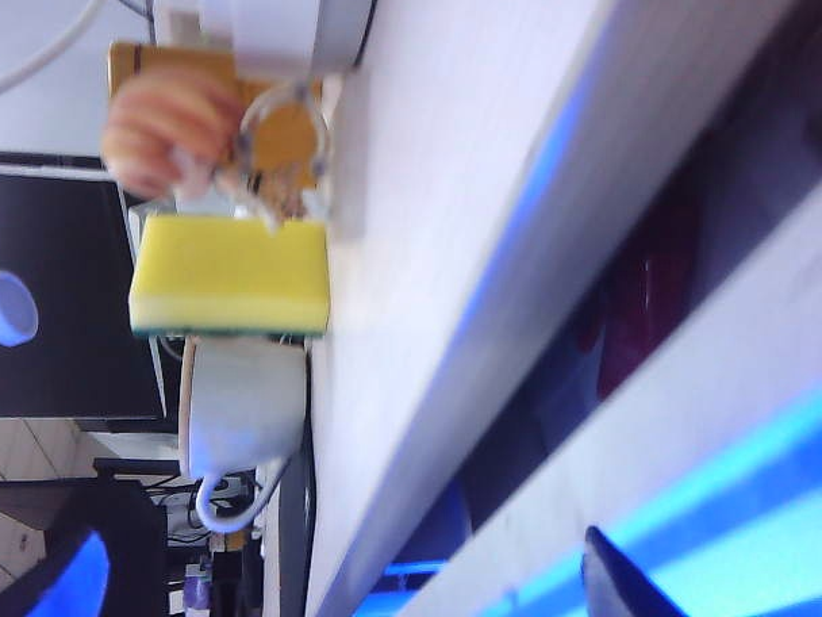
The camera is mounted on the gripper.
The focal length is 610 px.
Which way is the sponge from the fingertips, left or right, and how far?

left by 3.7 in

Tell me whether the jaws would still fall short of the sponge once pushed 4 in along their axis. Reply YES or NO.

YES

